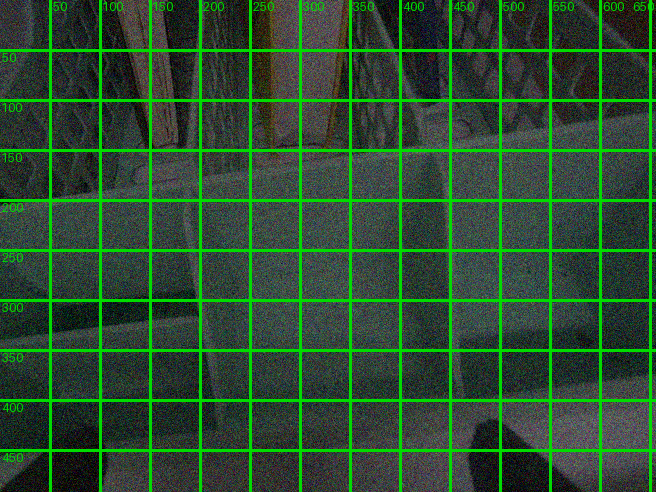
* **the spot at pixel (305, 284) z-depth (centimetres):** 17
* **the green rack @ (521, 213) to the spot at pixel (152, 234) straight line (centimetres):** 14
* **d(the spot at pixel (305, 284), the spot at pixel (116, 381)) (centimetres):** 9
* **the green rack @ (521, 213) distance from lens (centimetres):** 16
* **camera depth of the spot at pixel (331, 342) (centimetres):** 16
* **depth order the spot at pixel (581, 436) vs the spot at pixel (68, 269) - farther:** spot at pixel (581, 436)
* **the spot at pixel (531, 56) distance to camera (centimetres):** 20
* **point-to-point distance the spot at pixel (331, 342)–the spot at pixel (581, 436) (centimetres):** 10
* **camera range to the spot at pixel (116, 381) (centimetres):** 16
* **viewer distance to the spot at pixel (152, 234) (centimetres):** 14
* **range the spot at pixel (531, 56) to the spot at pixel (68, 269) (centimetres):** 23
